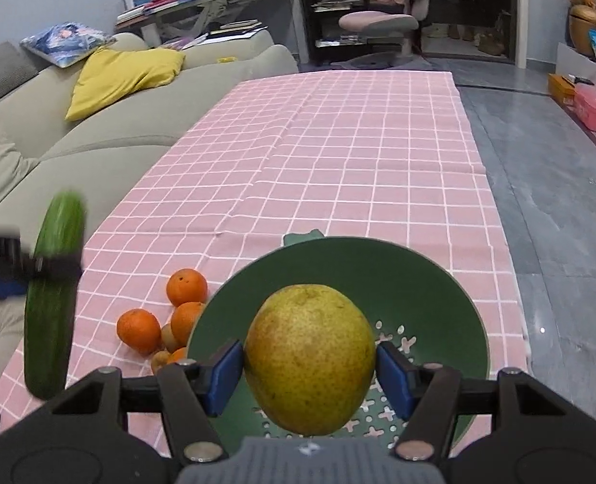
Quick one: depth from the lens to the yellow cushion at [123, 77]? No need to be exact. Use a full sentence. The depth of the yellow cushion at [123, 77] is 44 in.
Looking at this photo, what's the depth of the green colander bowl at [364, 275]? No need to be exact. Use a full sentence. From the lens, the green colander bowl at [364, 275] is about 11 in away.
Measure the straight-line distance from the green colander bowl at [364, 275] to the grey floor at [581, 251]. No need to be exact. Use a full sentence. The distance from the green colander bowl at [364, 275] to the grey floor at [581, 251] is 37 in.
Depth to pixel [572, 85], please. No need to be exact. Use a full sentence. From the lens, pixel [572, 85] is about 59 in away.
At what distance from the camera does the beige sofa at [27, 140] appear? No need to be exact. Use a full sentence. Looking through the camera, the beige sofa at [27, 140] is about 37 in away.
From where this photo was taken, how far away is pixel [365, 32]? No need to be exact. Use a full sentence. The range from the camera to pixel [365, 32] is 72 in.
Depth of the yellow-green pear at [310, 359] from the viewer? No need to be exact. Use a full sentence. Relative to the camera, the yellow-green pear at [310, 359] sits at a depth of 5 in.
